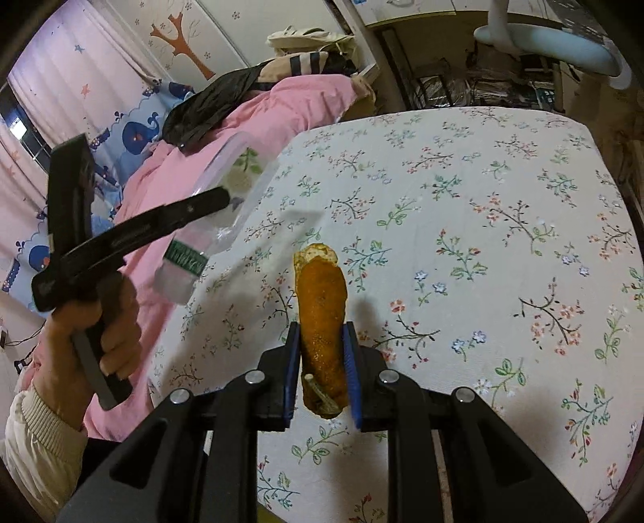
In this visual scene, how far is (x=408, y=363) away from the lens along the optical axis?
0.139 meters

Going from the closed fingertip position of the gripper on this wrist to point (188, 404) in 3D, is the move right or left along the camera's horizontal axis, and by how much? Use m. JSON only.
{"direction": "left", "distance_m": 0.041}

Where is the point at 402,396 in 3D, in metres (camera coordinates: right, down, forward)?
(0.024, 0.038, 0.064)

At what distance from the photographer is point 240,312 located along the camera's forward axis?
0.759 ft

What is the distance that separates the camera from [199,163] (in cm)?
46.8

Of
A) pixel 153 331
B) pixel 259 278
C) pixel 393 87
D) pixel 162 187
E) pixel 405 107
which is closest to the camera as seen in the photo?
pixel 259 278

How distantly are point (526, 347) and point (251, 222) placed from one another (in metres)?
0.321

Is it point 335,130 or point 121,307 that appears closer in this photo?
point 121,307

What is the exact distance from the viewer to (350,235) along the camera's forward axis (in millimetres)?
224

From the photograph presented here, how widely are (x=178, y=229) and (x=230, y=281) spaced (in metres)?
0.098

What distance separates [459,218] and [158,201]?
0.535 meters

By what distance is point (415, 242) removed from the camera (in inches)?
7.36

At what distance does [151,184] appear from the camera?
562 mm

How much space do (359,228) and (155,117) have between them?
1.551 m

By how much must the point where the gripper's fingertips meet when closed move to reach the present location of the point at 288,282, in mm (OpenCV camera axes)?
(-32, -25, 96)

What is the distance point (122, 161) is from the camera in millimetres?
953

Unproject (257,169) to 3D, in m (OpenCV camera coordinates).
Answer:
(-0.055, -0.086, 0.193)

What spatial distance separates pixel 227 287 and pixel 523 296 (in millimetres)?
275

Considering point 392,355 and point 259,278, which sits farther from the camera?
point 259,278

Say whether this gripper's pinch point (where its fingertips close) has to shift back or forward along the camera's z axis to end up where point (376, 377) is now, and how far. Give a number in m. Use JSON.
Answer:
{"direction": "back", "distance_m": 0.055}

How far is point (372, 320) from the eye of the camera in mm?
168

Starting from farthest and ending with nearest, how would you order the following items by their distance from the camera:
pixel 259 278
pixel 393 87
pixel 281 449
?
pixel 393 87 > pixel 259 278 > pixel 281 449

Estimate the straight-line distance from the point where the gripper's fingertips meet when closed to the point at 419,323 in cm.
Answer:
6.6

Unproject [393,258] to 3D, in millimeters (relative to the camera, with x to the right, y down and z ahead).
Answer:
(56, -9, 189)

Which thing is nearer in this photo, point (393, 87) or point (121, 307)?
point (121, 307)

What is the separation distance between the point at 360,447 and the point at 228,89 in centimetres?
93.5

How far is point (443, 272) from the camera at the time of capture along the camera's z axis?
0.161 m
